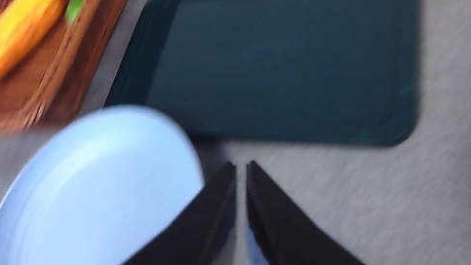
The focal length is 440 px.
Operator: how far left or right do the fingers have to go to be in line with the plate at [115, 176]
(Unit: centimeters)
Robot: 10.2 centimeters to the left
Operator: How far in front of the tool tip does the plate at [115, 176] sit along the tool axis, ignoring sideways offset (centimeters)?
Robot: 20.3 centimeters
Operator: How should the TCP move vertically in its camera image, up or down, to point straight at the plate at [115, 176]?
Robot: down
